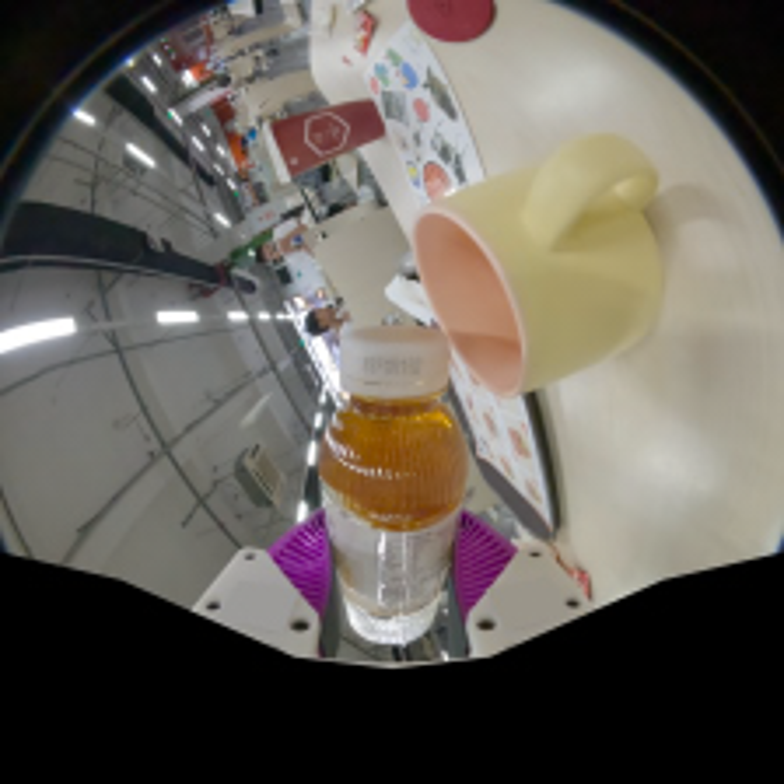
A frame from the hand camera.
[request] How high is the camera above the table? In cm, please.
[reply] It's 14 cm up.
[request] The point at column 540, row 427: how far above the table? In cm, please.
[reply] Its height is 0 cm.
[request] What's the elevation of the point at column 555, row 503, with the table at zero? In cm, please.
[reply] Its height is 0 cm.
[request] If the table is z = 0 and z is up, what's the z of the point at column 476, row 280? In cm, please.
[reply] Its height is 7 cm.
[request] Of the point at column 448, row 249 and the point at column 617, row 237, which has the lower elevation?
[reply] It's the point at column 617, row 237.
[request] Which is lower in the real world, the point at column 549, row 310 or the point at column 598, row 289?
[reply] The point at column 598, row 289 is lower.
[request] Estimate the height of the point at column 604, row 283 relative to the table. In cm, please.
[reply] Its height is 5 cm.
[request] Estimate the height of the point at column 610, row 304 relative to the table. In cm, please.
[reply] It's 5 cm up.
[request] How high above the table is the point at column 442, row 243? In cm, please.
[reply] Its height is 8 cm.
